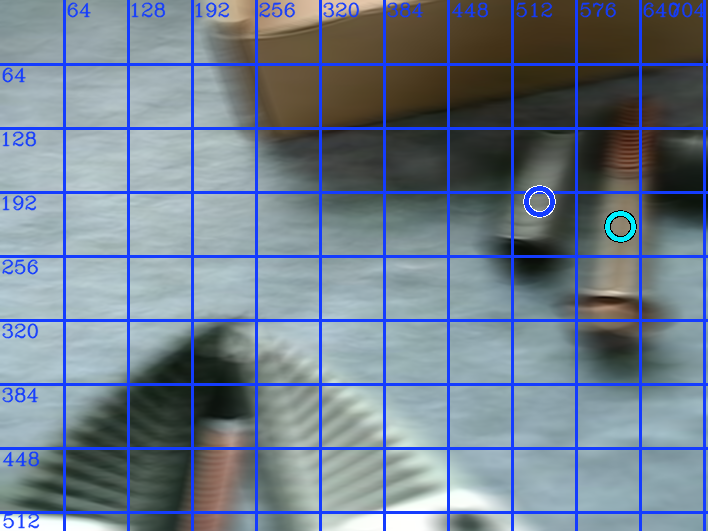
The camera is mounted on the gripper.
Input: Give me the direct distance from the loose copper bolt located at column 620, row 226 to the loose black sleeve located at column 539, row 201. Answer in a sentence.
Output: The actual distance between the loose copper bolt located at column 620, row 226 and the loose black sleeve located at column 539, row 201 is close to 2 cm.
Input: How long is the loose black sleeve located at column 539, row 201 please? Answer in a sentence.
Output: Taking its longest dimension, the loose black sleeve located at column 539, row 201 measures about 4 cm.
